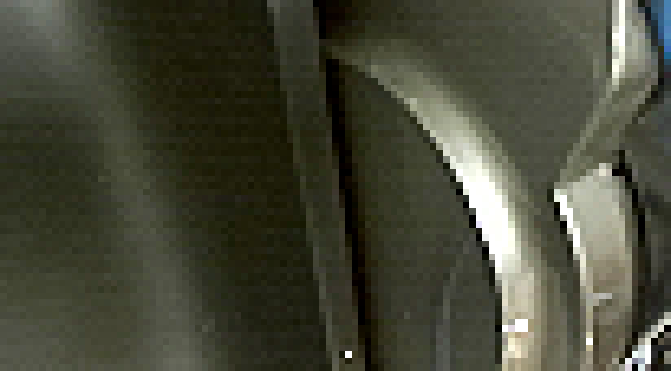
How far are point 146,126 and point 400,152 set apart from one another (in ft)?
0.21

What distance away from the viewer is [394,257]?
141mm

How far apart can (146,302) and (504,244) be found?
0.316ft

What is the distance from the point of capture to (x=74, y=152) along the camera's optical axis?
14.4 centimetres

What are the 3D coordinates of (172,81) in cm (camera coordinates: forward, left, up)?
(14.0, 3.7, 2.4)

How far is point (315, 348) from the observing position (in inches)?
6.11

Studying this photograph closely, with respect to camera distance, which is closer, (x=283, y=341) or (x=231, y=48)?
(x=231, y=48)

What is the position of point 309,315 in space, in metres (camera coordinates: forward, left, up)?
(0.152, 0.006, -0.033)

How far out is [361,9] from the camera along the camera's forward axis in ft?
0.42

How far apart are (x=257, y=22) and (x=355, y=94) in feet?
0.08

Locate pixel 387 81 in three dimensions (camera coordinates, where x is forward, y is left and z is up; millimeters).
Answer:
(121, -11, 22)

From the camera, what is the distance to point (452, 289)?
0.13 meters

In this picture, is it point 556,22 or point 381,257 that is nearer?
point 556,22

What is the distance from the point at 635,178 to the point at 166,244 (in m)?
0.11

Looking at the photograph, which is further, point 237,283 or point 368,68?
point 237,283

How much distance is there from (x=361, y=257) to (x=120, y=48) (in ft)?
0.25

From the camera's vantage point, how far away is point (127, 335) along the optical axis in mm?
158

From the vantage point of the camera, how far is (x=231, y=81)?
0.13 metres

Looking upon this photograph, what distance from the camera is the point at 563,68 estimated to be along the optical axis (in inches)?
3.75

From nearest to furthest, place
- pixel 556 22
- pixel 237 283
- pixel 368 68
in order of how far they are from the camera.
pixel 556 22 < pixel 368 68 < pixel 237 283

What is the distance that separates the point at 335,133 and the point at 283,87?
2.1 centimetres

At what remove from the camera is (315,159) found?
135 mm

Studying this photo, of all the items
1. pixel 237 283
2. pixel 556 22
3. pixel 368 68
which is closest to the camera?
pixel 556 22
